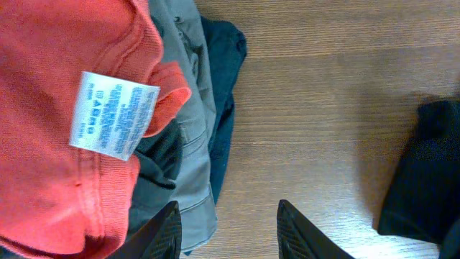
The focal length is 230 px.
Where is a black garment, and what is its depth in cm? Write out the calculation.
Pixel: (420, 211)
Edge pixels: (419, 108), (419, 239)
Size in the image = 239 − 108 = 131 px
True size ≈ 15.6 cm
Distance = focal length × true size / size in the image = 230 × 15.6 / 131 = 27.4 cm
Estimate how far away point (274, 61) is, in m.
0.276
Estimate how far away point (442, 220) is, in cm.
26.7
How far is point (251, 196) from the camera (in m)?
0.290
